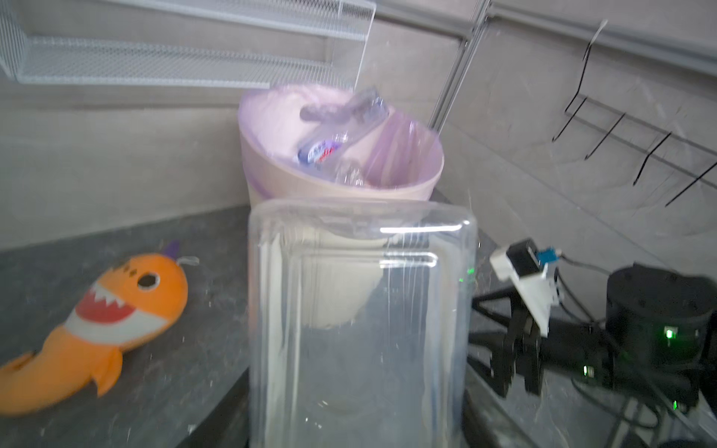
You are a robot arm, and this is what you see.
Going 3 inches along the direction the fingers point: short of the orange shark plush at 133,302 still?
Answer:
yes
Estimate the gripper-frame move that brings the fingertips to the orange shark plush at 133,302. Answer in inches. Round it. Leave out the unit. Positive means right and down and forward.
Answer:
-11, 6, 7
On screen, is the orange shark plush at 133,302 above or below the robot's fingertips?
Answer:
above
